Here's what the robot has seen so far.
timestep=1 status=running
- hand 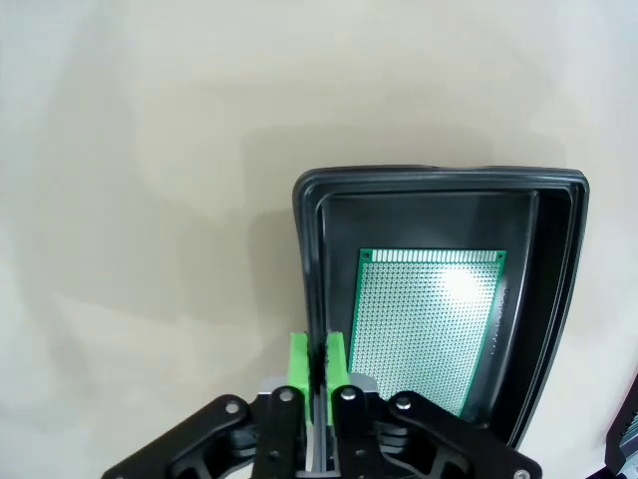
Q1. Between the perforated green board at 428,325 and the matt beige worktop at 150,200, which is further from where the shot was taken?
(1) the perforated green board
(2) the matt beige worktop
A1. 1

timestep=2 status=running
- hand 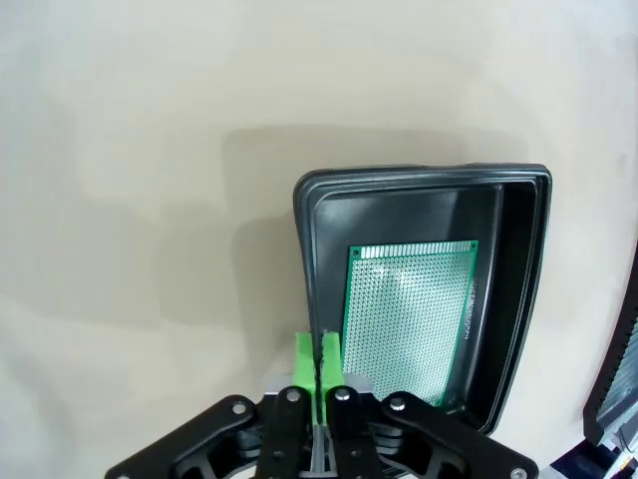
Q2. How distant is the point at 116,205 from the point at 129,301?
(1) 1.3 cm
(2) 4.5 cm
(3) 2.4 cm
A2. 2

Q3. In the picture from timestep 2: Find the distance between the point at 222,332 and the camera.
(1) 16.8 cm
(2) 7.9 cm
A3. 1

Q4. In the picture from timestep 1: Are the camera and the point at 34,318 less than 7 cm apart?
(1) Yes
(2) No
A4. 2

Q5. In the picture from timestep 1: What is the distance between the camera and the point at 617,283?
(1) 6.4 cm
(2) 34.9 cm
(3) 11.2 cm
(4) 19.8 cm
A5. 4

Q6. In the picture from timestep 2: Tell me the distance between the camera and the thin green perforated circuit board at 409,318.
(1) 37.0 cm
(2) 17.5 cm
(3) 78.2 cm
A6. 2

